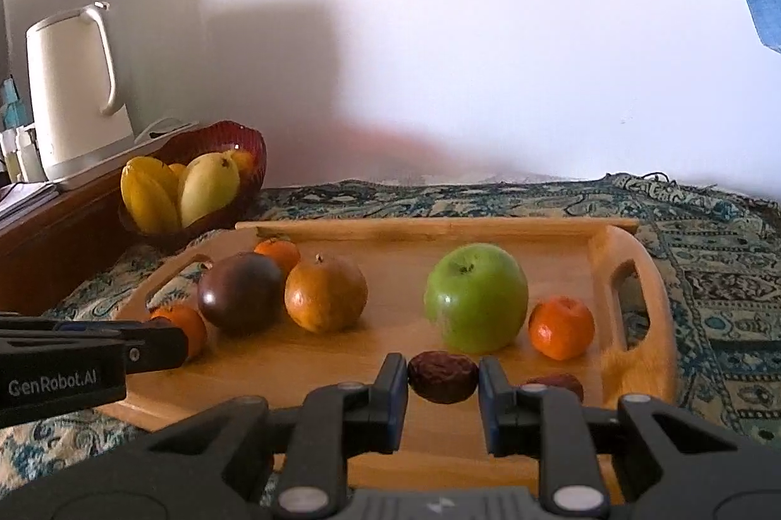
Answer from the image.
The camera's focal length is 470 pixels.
If each half of the frame held a separate inventory, which half's inventory, left or right, would contain the brownish orange at (562, 326)? Right
After turning the image 90 degrees counterclockwise, is the white kettle below or above the brownish orange at (562, 326)? Below
If a radar at the camera scanned the scene, which of the white kettle or the brownish orange at (562, 326) would give the longer echo delay? The white kettle
Which vertical edge of the picture, left or right, is nearest to the white kettle? Left
Suppose we store range-from-camera for the white kettle and the brownish orange at (562, 326). Which gets the maximum of the two ranges, the brownish orange at (562, 326) or the white kettle? The white kettle
